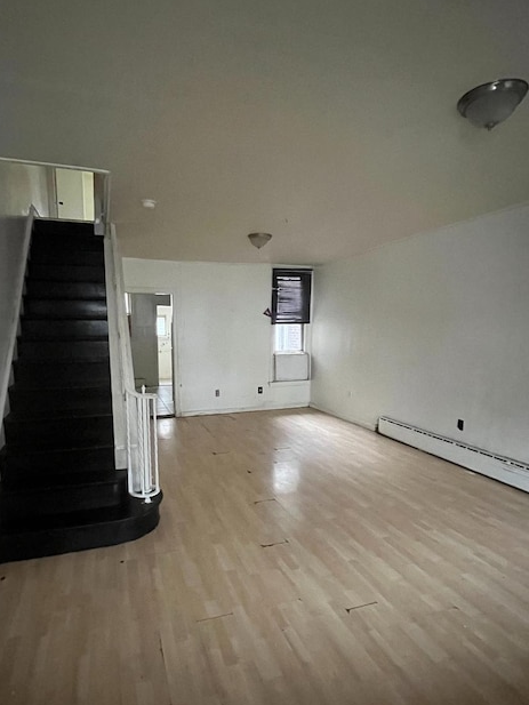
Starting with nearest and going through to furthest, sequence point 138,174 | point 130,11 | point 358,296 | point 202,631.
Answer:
point 130,11
point 202,631
point 138,174
point 358,296

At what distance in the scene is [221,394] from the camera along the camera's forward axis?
597cm

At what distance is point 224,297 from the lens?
19.4 ft

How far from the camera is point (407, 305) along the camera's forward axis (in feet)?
15.3

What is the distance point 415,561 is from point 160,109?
2824 millimetres

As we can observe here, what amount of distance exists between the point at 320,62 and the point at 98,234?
10.3 ft

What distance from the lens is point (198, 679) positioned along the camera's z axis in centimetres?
134

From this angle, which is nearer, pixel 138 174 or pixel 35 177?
pixel 138 174

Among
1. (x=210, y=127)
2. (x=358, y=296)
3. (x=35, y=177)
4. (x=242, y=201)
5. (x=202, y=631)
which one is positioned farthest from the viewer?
(x=358, y=296)

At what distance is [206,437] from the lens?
15.3 ft

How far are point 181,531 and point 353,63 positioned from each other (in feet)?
8.78

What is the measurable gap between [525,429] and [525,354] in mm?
648

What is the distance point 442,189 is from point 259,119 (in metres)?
1.75

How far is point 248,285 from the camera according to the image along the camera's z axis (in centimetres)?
607

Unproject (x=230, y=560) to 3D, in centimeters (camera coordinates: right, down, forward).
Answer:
(-22, 128, 213)

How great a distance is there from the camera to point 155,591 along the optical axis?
71.8 inches

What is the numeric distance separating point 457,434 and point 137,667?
366cm

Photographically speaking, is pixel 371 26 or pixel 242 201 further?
pixel 242 201

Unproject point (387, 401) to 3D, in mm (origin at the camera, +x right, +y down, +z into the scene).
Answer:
(1599, 685, 4934)

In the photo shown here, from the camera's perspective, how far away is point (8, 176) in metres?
3.14

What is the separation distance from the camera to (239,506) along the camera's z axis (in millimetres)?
2824

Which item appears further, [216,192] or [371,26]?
[216,192]

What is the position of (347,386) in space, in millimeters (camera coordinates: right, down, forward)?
(1247, 567, 5708)
